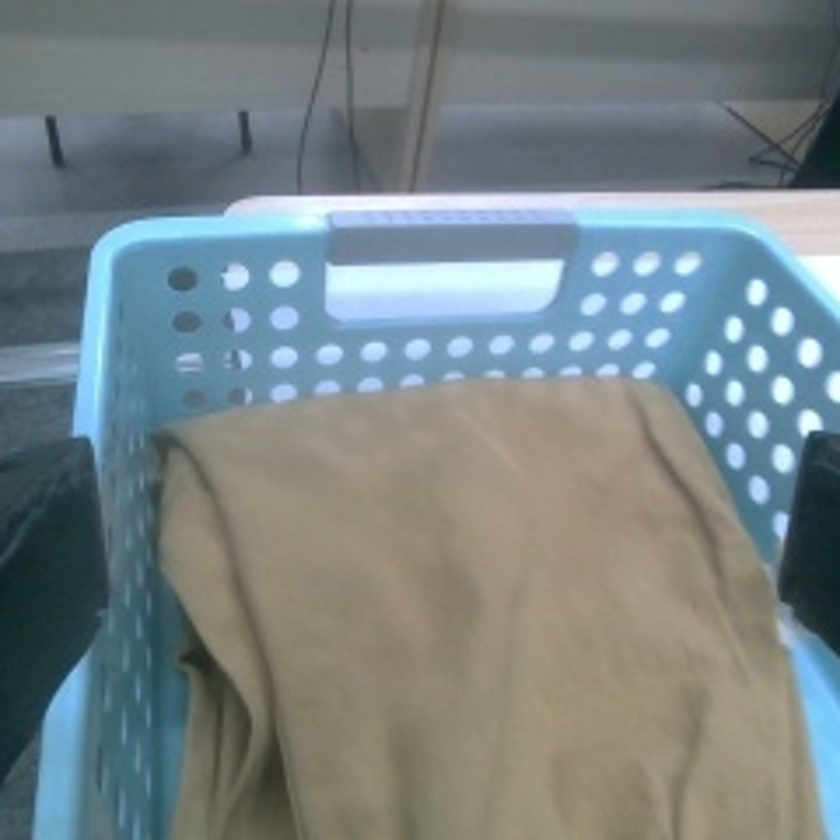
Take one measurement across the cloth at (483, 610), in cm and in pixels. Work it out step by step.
Actual size ≈ 16.1 cm
Endpoints: (187, 610), (775, 610)
Size in the image = 775 - 187 = 588 px
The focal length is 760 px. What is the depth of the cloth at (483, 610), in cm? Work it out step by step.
Depth = focal length * actual size / size in the image = 760 * 16.1 / 588 = 20.8 cm
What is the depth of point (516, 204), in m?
0.439
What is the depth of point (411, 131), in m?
1.497
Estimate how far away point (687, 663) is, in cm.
20.3
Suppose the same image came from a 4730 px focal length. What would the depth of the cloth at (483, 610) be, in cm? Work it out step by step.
Depth = focal length * actual size / size in the image = 4730 * 16.1 / 588 = 129.5 cm
